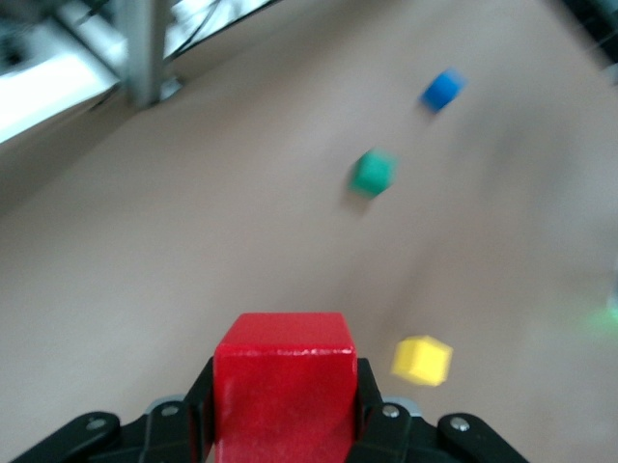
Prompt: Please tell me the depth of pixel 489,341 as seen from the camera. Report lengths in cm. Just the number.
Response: 63.9

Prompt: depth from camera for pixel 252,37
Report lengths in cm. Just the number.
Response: 63.1

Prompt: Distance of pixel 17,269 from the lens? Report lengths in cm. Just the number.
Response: 40.4

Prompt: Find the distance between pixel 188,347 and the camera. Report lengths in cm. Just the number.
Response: 44.9

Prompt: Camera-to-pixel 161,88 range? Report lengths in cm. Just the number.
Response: 51.6

